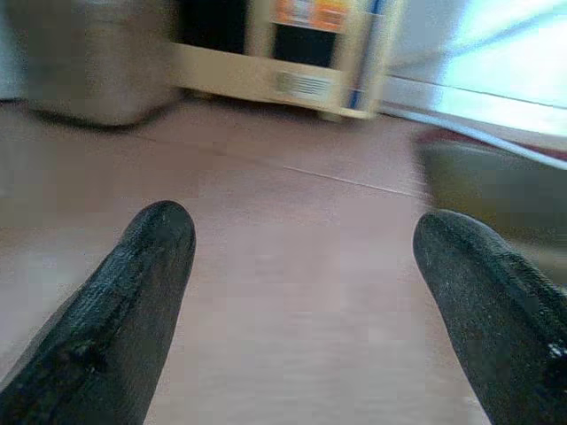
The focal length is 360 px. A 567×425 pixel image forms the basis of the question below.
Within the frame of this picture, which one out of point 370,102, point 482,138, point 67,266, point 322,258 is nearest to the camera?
point 67,266

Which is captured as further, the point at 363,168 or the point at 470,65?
the point at 470,65

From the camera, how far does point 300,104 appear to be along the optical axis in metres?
0.390

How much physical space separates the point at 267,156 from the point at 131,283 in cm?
27.8

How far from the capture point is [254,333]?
179 mm

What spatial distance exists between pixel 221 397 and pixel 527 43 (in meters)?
0.544

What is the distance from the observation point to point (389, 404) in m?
0.158

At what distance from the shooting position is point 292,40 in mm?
352

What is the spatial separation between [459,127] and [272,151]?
26.9cm

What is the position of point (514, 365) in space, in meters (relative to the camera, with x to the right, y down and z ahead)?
(0.040, 0.027, 0.063)

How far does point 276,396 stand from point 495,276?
118 mm

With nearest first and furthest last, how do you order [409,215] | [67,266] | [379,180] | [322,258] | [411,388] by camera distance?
[411,388]
[67,266]
[322,258]
[409,215]
[379,180]

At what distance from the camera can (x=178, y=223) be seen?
90 millimetres

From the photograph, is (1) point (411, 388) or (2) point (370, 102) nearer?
(1) point (411, 388)

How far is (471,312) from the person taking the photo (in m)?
0.075

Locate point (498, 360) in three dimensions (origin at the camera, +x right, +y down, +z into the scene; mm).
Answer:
(40, 28, 67)

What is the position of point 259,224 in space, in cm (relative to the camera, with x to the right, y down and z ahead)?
(-2.0, 0.9, 25.1)

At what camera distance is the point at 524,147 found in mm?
456

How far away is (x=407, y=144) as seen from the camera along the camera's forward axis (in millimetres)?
411

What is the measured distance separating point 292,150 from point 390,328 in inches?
8.22

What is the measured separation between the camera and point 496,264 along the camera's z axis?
71mm

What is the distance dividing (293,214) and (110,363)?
0.701ft

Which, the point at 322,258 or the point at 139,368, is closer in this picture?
the point at 139,368
